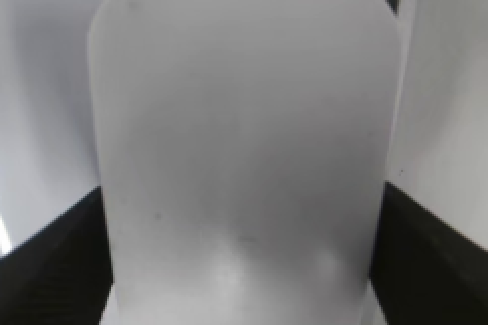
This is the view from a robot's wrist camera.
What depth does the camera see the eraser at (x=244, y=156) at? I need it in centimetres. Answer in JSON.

{"answer_cm": 9.4}

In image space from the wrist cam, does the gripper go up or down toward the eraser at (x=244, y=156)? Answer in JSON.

{"answer": "up"}

